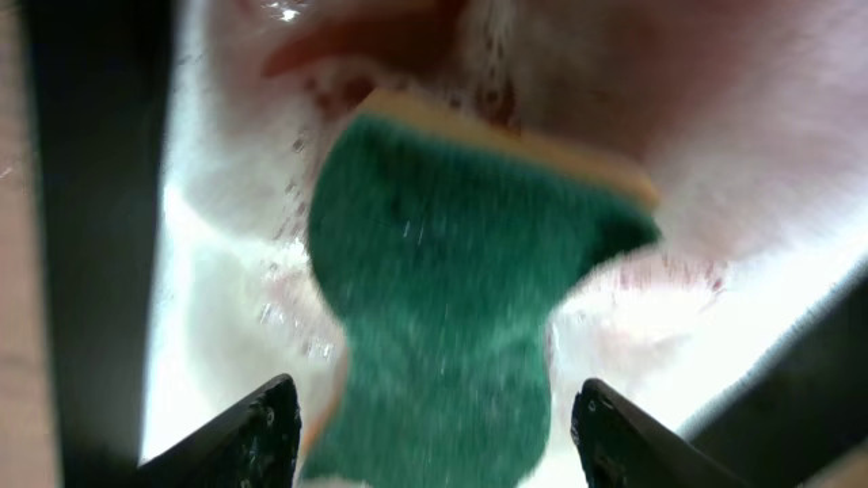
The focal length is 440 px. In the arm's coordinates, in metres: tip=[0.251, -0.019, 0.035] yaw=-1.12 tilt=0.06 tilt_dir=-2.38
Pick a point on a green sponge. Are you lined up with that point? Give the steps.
Green sponge: at (448, 283)
Spot straight below the gripper: (430, 322)
Offset right in the image ≈ 0.004 m
Offset up in the image ≈ 0.013 m
Image right, in the arm's axes = (cos(yaw), sin(yaw)) = (cos(-1.12), sin(-1.12)) = (0.436, -0.900)
Image up, in the arm's axes = (-sin(yaw), cos(yaw)) = (0.900, 0.436)
Move = offset right × image right + offset up × image up = 0.004 × (0.436, -0.900) + 0.013 × (0.900, 0.436) = (0.013, 0.002) m
Target = tip + move = (0.251, -0.019) + (0.013, 0.002) = (0.264, -0.017) m
Distance to move = √(0.013² + 0.002²) = 0.013 m
Lined up (within 0.02 m)? 0.013 < 0.02, so yes
